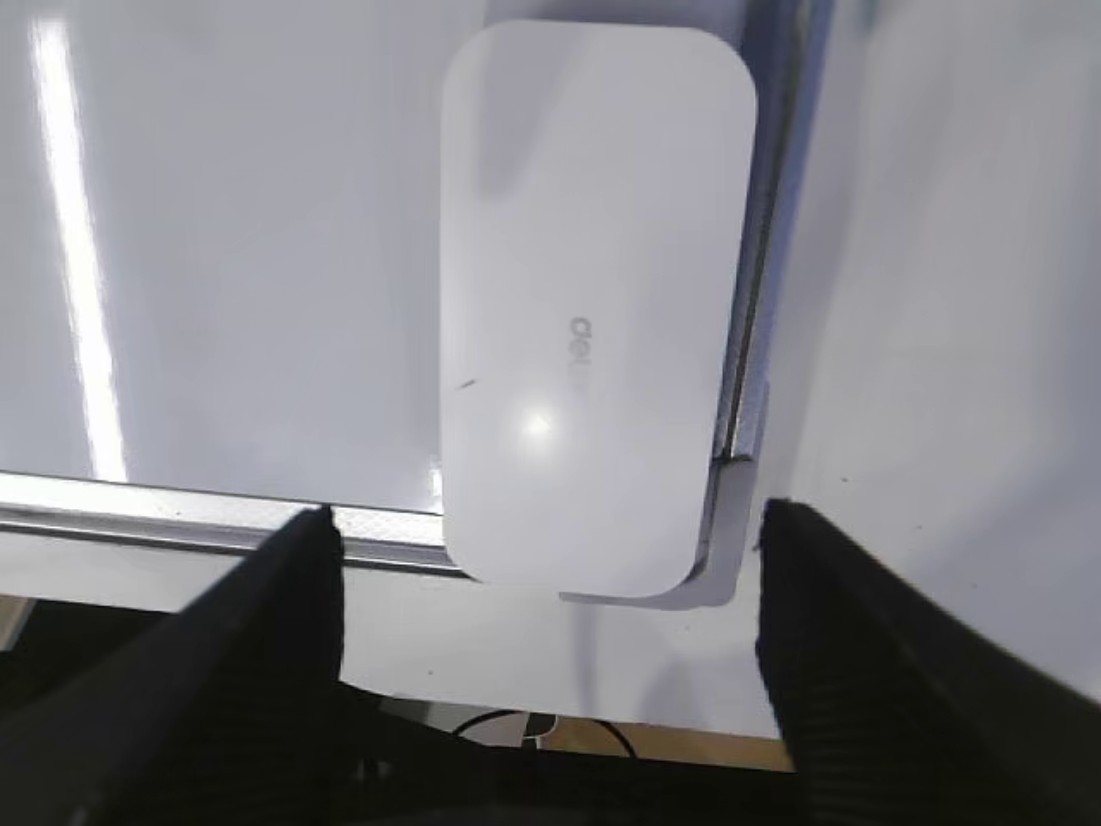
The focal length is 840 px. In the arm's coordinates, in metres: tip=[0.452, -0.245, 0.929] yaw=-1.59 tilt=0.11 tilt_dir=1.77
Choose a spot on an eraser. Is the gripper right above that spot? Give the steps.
Eraser: at (590, 293)
Where the gripper would land: (575, 358)
Error right in the image ≈ 0.003 m
Error up in the image ≈ 0.014 m
Image right, in the arm's axes = (cos(yaw), sin(yaw)) = (cos(-1.59), sin(-1.59)) = (-0.019, -1.000)
Image up, in the arm's axes = (-sin(yaw), cos(yaw)) = (1.000, -0.019)
Move = error right × image right + error up × image up = 0.003 × (-0.019, -1.000) + 0.014 × (1.000, -0.019) = (0.014, -0.003) m
Goal = tip + move = (0.452, -0.245) + (0.014, -0.003) = (0.466, -0.248) m
Length of the move = √(0.014² + (-0.003)²) = 0.014 m
Lined up (within 0.02 m)? 0.014 < 0.02, so yes
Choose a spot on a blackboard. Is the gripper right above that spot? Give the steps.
Blackboard: at (224, 241)
Where the gripper would land: (575, 358)
Error right in the image ≈ -0.092 m
Error up in the image ≈ 0.013 m
Image right, in the arm's axes = (cos(yaw), sin(yaw)) = (cos(-1.59), sin(-1.59)) = (-0.019, -1.000)
Image up, in the arm's axes = (-sin(yaw), cos(yaw)) = (1.000, -0.019)
Move = error right × image right + error up × image up = -0.092 × (-0.019, -1.000) + 0.013 × (1.000, -0.019) = (0.015, 0.092) m
Goal = tip + move = (0.452, -0.245) + (0.015, 0.092) = (0.467, -0.153) m
Length of the move = √(0.015² + 0.092²) = 0.093 m
Lined up (within 0.02 m)? 0.093 ≥ 0.02, so no
